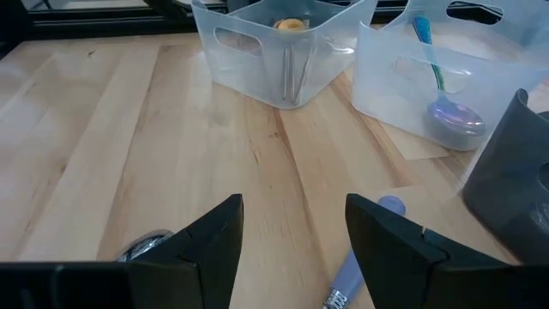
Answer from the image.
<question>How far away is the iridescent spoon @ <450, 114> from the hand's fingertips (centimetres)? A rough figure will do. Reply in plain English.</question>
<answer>Measured from the fingertips, the iridescent spoon @ <450, 114> is 19 centimetres away.</answer>
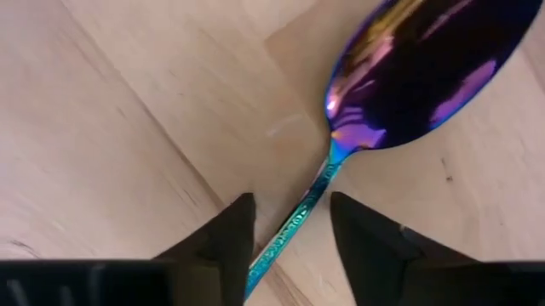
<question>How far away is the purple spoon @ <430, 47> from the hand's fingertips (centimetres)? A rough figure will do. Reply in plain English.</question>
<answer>Measured from the fingertips, the purple spoon @ <430, 47> is 7 centimetres away.</answer>
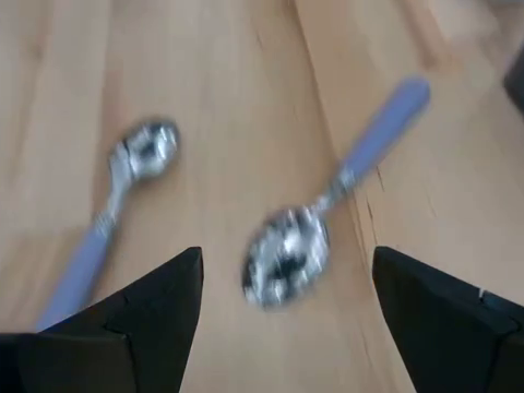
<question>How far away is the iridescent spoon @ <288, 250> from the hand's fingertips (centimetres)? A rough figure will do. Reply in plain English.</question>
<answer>Measured from the fingertips, the iridescent spoon @ <288, 250> is 6 centimetres away.</answer>
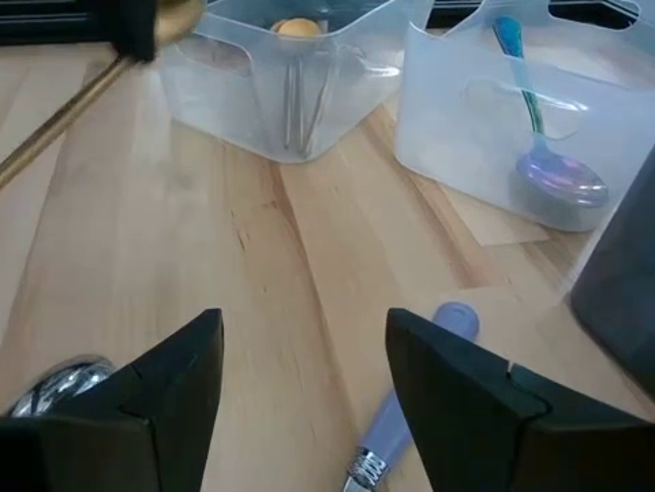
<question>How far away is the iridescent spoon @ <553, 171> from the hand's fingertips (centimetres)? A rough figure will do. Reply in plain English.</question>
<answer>Measured from the fingertips, the iridescent spoon @ <553, 171> is 19 centimetres away.</answer>
